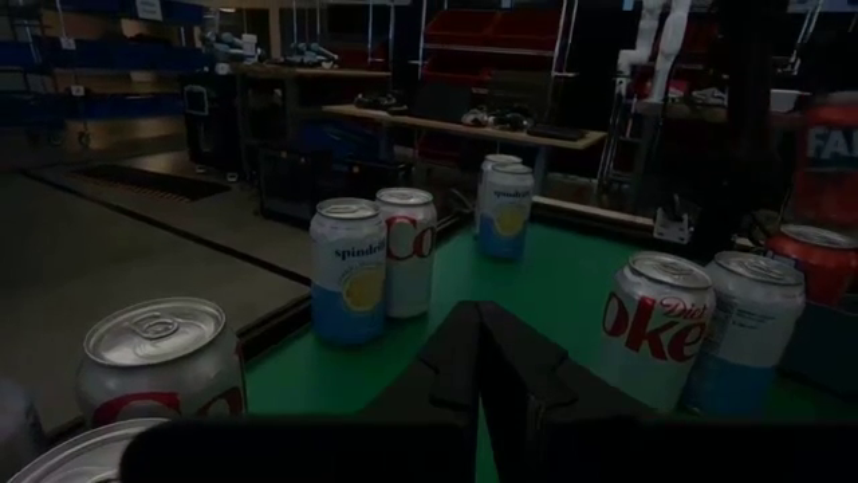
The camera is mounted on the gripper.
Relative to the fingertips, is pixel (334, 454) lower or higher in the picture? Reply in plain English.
In the picture, pixel (334, 454) appears lower than the fingertips.

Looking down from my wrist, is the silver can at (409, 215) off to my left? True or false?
True

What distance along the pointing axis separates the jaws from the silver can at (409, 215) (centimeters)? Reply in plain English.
That'd be 28 centimetres.

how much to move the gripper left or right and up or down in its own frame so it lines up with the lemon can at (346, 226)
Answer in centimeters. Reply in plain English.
The sideways and vertical offset from the gripper's axis to the lemon can at (346, 226) is 8 centimetres to the left and 5 centimetres down.

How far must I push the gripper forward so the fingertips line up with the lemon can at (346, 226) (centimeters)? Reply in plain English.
23 centimetres from the fingertips.

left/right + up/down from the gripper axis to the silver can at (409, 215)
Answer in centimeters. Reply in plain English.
You'd move 3 centimetres to the left and 5 centimetres down.

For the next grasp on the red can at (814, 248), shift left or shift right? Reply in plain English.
right

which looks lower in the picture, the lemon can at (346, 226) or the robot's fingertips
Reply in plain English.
In the picture, the robot's fingertips appear lower than the lemon can at (346, 226).

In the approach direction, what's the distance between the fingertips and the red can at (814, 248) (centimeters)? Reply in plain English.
25 centimetres forward.

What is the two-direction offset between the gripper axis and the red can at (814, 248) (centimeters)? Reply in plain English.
In the gripper frame, pointing the fingers straight at the red can at (814, 248) calls for a shift of 32 centimetres to the right and 7 centimetres down.

